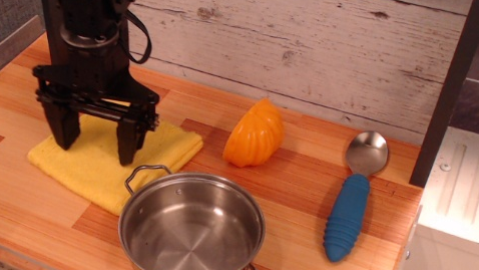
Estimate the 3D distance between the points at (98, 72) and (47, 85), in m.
0.058
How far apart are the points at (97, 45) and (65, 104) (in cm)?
7.9
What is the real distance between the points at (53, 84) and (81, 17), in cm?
7.9
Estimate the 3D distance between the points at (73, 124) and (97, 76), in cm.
7.7
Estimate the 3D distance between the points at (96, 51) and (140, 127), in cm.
7.0
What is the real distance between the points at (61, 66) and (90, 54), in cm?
5.3
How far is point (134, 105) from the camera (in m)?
0.457
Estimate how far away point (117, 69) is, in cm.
45.9
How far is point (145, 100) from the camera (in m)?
0.445
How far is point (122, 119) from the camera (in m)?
0.456
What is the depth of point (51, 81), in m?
0.477
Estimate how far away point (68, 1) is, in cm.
40.6
